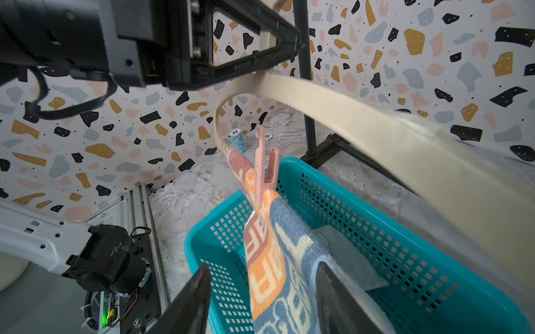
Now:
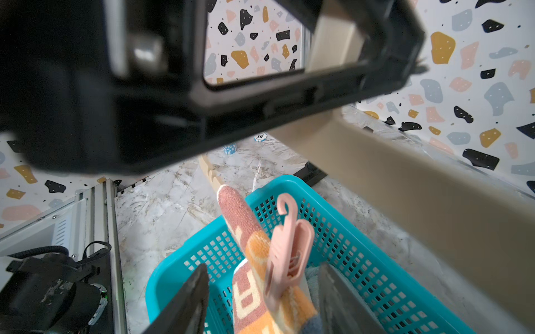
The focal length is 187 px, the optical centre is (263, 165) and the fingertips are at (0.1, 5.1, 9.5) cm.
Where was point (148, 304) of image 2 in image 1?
[188, 256]
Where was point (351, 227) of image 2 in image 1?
[347, 192]
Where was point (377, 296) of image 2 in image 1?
[379, 252]
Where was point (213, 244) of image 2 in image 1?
[232, 214]
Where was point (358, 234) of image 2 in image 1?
[353, 197]
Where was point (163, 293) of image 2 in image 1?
[197, 249]
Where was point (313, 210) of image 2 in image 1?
[312, 182]
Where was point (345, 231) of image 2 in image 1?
[341, 195]
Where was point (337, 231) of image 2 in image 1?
[335, 197]
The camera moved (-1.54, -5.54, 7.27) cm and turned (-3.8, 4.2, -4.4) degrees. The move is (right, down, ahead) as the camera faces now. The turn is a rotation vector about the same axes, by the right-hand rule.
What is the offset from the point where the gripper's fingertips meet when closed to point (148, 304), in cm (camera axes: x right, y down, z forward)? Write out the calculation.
In image 1: (188, 256)
Lens distortion: small
Corrected for the turn = (188, 256) rotated by (3.8, -4.2, 4.4) degrees = (168, 237)
Disparity in y = 237 − 304 = -67 px
Pixels from centre = 237 − 165 = 72 px
Depth = (focal length × move down − pixels from centre × move ahead) / disparity = (187 × (-5.54) − 72 × 7.27) / (-67) = (-1035.98 − 523.44) / (-67) = -1559.42 / (-67) = 23.3 cm
Right of the camera ≈ -14.3 cm
Down from the camera ≈ 16.1 cm
From the fingertips = (right, down, depth) − fingertips = (-14.3, 16.1, 23.3) − (0.1, 5.1, 9.5) = (-14.4, 11.0, 13.8) cm
Is that point where the fingertips would close? no
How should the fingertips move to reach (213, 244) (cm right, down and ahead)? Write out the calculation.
In image 1: (232, 214)
Lens distortion: small
Corrected for the turn = (232, 214) rotated by (3.8, -4.2, 4.4) degrees = (215, 199)
Disparity in y = 199 − 244 = -45 px
Pixels from centre = 199 − 165 = 34 px
Depth = (focal length × move down − pixels from centre × move ahead) / disparity = (187 × (-5.54) − 34 × 7.27) / (-45) = (-1035.98 − 247.18) / (-45) = -1283.16 / (-45) = 28.5 cm
Right of the camera ≈ -7.5 cm
Down from the camera ≈ 11.2 cm
From the fingertips = (right, down, depth) − fingertips = (-7.5, 11.2, 28.5) − (0.1, 5.1, 9.5) = (-7.6, 6.1, 19.0) cm
Is that point where the fingertips would close? no
